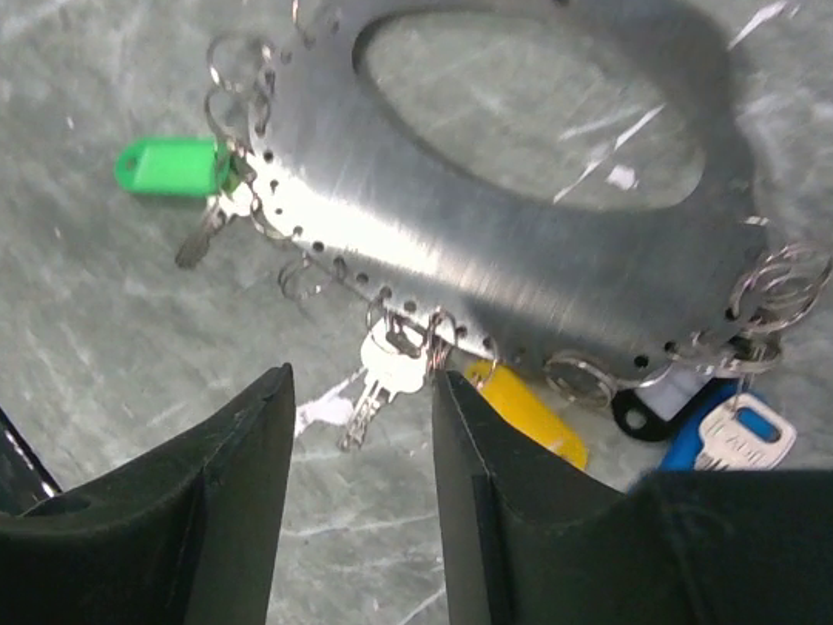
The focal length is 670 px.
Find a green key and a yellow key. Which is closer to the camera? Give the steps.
Green key: pixel (171, 165), depth ≈ 24.0 cm
Yellow key: pixel (499, 381), depth ≈ 21.4 cm
Comparison: 21.4 < 24.0
Closer: yellow key
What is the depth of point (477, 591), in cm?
7.5
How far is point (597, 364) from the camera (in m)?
0.21
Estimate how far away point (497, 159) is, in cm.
21.5
